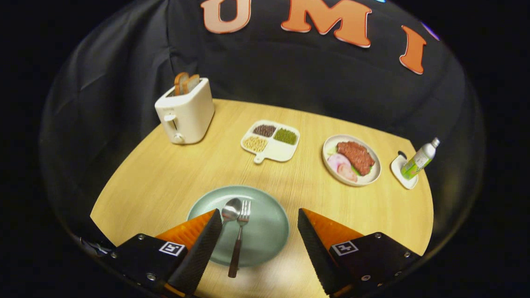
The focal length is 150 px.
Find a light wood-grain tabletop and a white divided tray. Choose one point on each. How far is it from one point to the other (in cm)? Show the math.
Light wood-grain tabletop: at (159, 181), depth ≈ 34.4 cm
White divided tray: at (270, 141), depth ≈ 46.2 cm
Gap in the image plane ≈ 33.1 cm
Depth gap = 46.2 - 34.4 = 11.8 cm
Distance = √(gap in the image plane² + depth gap²) = √(33.1² + 11.8²) = 35.1 cm
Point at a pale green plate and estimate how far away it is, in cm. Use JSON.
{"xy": [262, 232], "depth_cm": 26.4}
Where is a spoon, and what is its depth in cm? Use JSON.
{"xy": [231, 210], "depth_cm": 29.2}
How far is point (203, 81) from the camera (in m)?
0.428
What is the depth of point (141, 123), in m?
0.734
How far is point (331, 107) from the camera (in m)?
0.606
